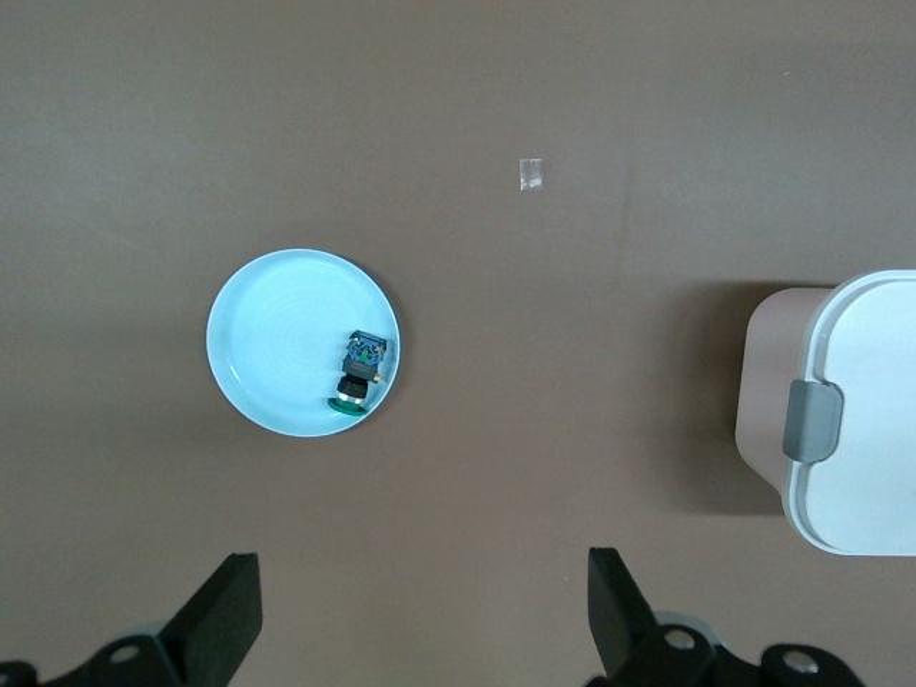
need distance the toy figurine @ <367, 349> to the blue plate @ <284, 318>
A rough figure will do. around 0.09m
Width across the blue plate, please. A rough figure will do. around 0.18m
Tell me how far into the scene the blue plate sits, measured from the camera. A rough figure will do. around 0.55m
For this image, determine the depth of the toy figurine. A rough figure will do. around 0.53m
